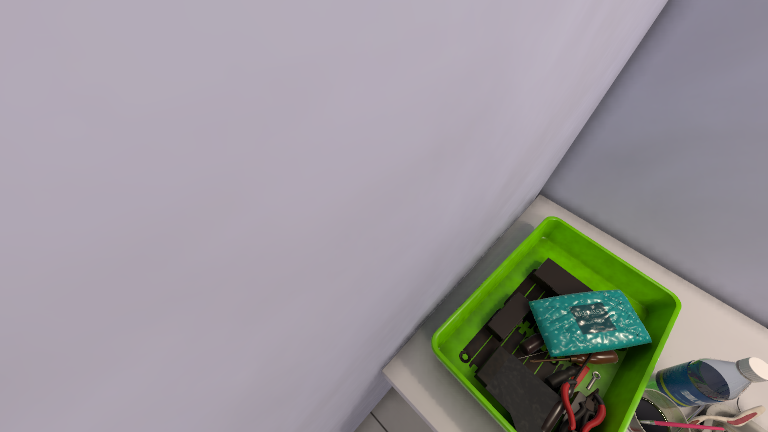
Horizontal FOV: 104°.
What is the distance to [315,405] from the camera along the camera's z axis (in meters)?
0.373

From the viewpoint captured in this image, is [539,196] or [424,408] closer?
[424,408]

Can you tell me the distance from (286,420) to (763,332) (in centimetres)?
107.7

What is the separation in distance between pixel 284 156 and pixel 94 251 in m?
0.055

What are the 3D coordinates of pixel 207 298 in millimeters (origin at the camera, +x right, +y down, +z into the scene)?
(-67, 31, 116)

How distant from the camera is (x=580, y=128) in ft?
2.460

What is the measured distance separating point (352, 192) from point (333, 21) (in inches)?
2.96

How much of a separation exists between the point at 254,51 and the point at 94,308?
0.082 m

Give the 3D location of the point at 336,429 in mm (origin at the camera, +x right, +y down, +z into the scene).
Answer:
(-108, 486, 693)

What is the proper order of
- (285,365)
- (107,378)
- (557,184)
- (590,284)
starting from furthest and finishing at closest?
1. (557,184)
2. (590,284)
3. (285,365)
4. (107,378)

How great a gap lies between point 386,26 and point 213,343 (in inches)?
5.78

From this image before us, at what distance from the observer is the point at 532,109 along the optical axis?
0.305 meters

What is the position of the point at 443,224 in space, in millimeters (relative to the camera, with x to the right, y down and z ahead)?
(61, 9, 313)

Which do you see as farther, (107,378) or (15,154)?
(107,378)

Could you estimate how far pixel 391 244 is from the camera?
9.15 inches

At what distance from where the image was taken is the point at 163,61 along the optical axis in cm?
6.3

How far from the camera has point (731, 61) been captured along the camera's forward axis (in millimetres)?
547

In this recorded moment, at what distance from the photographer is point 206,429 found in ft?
0.602

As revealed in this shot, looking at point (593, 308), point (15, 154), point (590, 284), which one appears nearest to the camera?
point (15, 154)

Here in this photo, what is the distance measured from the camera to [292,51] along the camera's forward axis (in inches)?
3.25

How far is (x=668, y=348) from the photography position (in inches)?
26.86

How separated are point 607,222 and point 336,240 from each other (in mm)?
962

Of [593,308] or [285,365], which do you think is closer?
[285,365]
